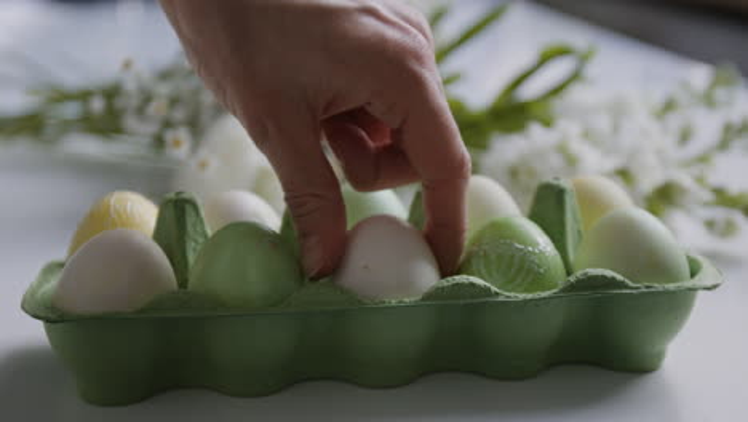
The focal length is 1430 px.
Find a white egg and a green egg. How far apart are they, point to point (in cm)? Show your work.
White egg: pixel (114, 274), depth: about 53.8 cm
Green egg: pixel (633, 248), depth: about 56.3 cm
Difference in the image plane: about 19.9 cm
Depth difference = 56.3 - 53.8 = 2.5 cm
Total distance = sqrt(difference in the image plane^2 + depth difference^2) = sqrt(19.9^2 + 2.5^2) = 20.1 cm
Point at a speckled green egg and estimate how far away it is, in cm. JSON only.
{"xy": [246, 267], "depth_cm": 54.4}
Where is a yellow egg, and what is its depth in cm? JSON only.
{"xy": [115, 216], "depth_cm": 59.1}
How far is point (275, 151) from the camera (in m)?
0.523
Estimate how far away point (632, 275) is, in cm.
56.2
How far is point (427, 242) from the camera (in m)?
0.572
